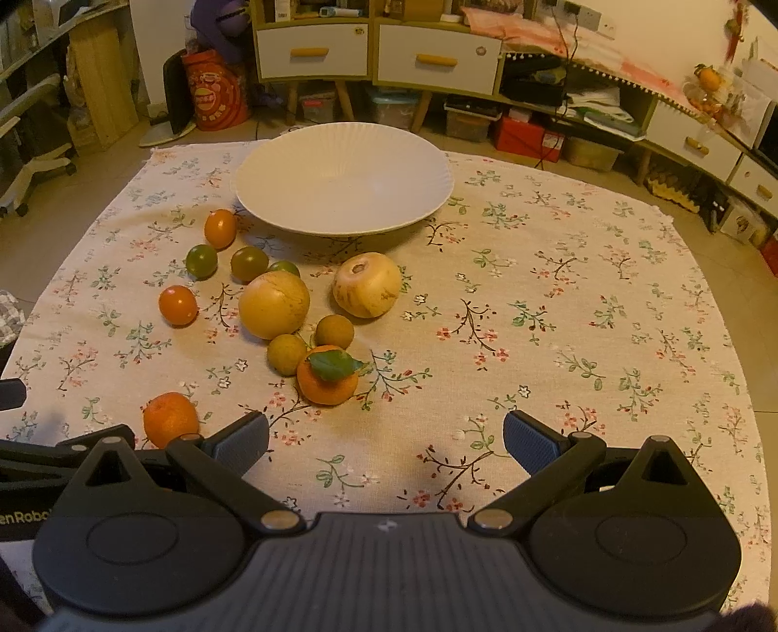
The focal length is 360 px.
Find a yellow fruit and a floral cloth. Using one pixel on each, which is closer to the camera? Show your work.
Yellow fruit: pixel (274, 304), depth: about 22.7 cm
Floral cloth: pixel (552, 297), depth: about 28.3 cm
Compare the depths: 22.7 < 28.3
Answer: yellow fruit
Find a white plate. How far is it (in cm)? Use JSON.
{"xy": [333, 178], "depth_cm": 36.3}
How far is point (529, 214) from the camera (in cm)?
34.3
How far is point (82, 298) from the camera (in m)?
0.264
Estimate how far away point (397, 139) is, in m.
0.365
